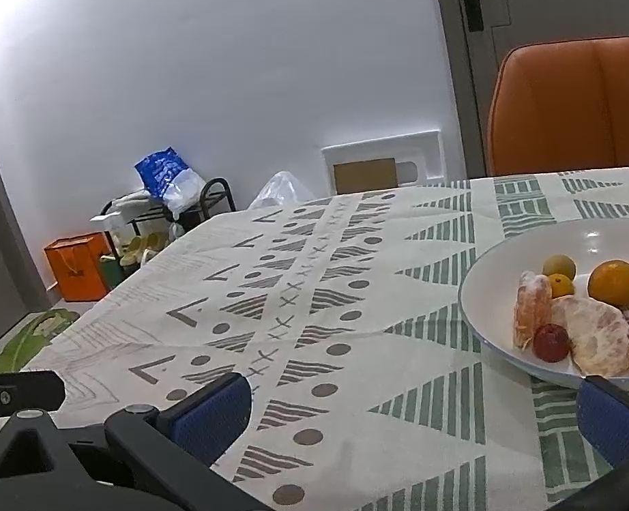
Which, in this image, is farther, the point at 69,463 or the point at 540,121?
the point at 540,121

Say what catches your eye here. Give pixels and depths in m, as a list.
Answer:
- orange chair (615, 106): 0.767 m

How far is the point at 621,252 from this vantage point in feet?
1.171

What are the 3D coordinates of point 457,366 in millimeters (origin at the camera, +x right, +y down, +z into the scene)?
(95, 75, 329)

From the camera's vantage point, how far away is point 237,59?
6.337ft

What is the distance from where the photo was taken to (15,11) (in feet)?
7.119

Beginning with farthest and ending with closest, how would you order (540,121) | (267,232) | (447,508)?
(540,121) > (267,232) > (447,508)

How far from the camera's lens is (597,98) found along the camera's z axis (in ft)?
2.538

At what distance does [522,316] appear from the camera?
30.6 cm

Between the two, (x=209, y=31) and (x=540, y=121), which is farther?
(x=209, y=31)

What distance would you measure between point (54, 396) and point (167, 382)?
7.98 inches

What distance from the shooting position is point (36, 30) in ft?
7.135

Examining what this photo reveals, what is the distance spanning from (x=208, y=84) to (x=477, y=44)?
108.9 centimetres

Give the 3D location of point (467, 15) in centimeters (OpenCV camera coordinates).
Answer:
(50.5, -84.6, 158.2)

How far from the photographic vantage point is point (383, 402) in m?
0.318

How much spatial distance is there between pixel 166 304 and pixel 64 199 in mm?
2405

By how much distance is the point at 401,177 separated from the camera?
1.894 meters

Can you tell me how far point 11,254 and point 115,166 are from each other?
904 millimetres
